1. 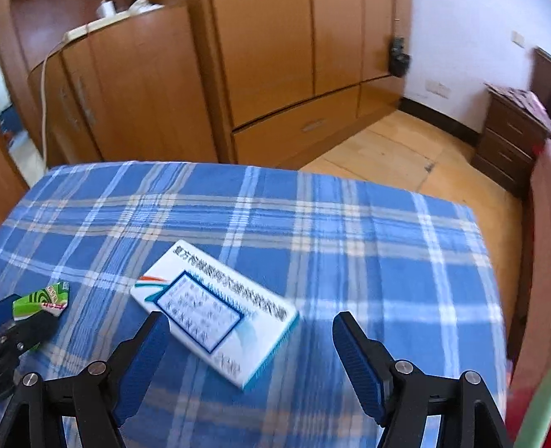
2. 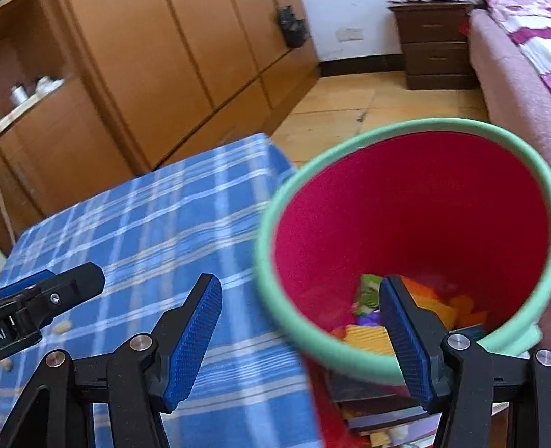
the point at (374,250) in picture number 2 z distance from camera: 390 millimeters
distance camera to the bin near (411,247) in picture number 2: 384 millimeters
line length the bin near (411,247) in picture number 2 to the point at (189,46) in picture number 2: 1091 millimeters
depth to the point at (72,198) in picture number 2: 842 millimeters
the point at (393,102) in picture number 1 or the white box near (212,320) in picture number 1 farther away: the point at (393,102) in picture number 1
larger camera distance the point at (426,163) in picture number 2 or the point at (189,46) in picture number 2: the point at (189,46) in picture number 2
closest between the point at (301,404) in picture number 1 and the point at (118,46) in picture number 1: the point at (301,404) in picture number 1
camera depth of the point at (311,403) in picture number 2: 175 millimeters
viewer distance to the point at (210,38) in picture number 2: 1117 millimeters
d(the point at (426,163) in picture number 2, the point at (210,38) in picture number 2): 1163 millimeters
